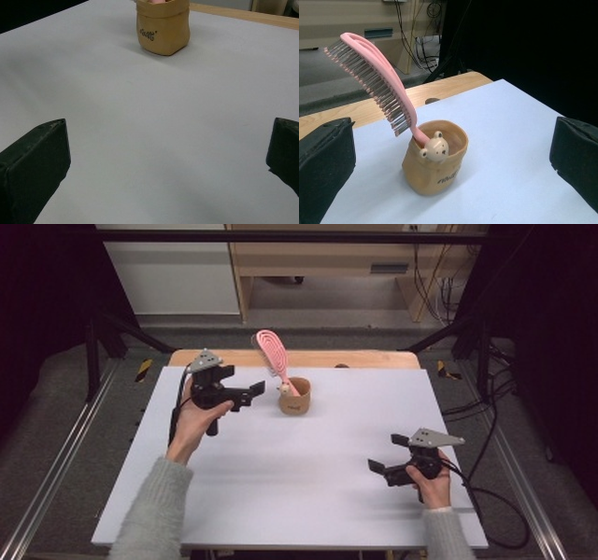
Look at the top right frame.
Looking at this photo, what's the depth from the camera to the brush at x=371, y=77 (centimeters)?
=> 17.1 cm
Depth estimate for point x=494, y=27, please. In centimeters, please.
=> 130.7 cm
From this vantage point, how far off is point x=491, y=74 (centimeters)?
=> 143.4 cm
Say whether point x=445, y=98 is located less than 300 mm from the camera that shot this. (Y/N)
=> N
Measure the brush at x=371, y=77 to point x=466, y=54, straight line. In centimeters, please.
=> 149.6 cm
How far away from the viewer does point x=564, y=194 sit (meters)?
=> 0.340 m
